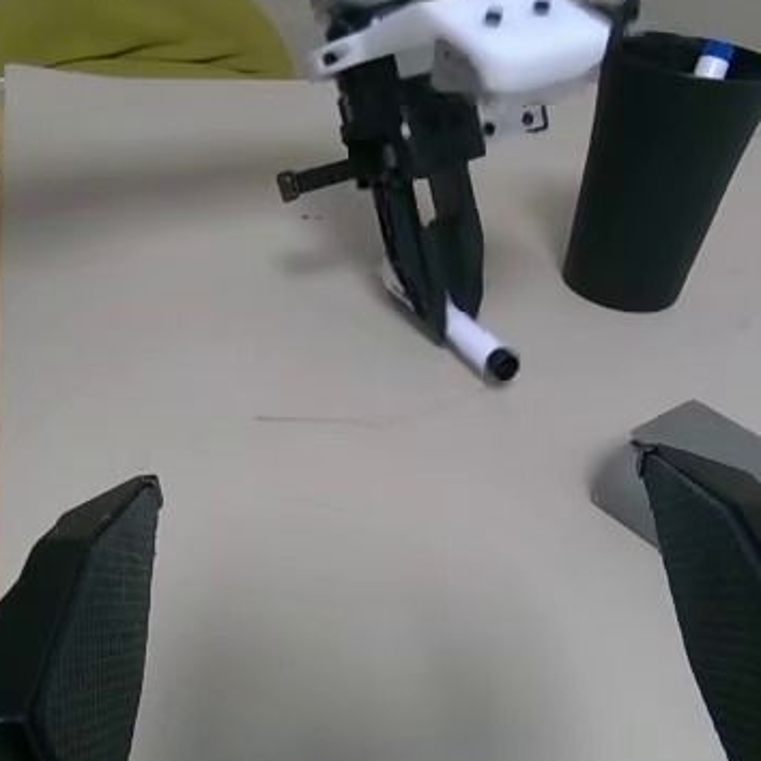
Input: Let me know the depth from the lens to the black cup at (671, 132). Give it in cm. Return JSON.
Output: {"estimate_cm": 37}
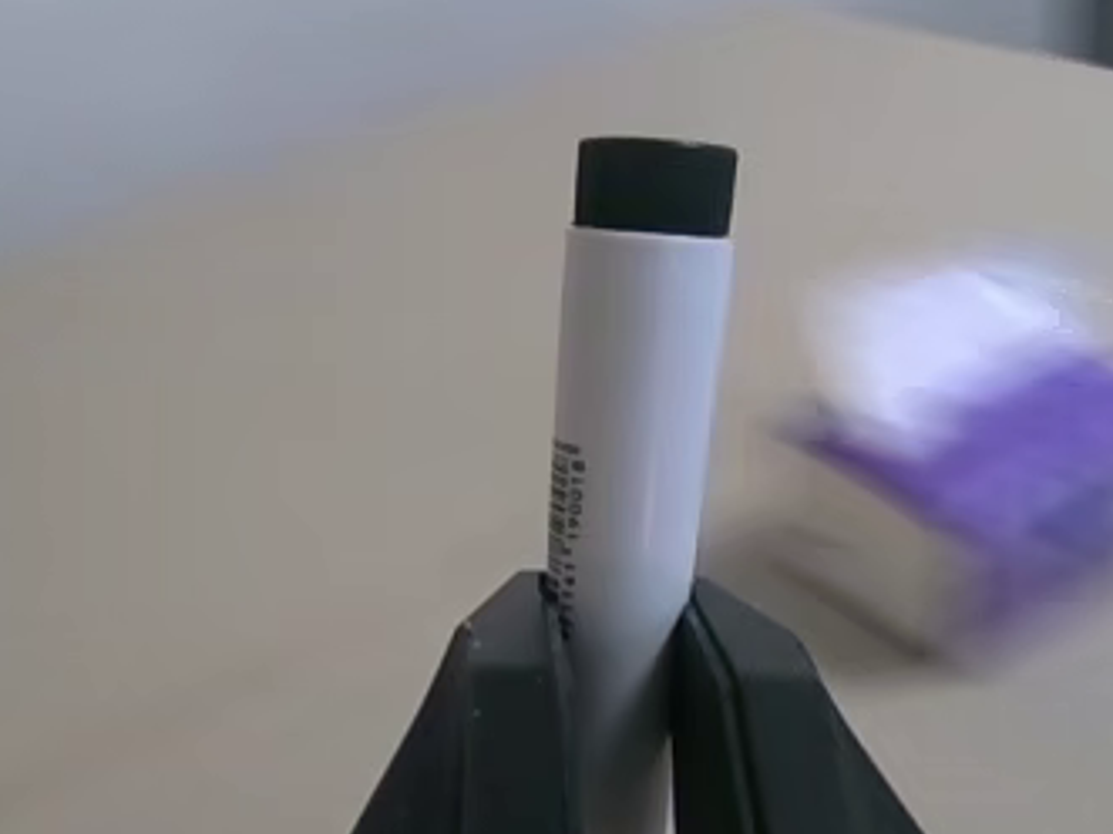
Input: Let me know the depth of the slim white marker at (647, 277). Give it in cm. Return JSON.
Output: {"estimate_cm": 12}
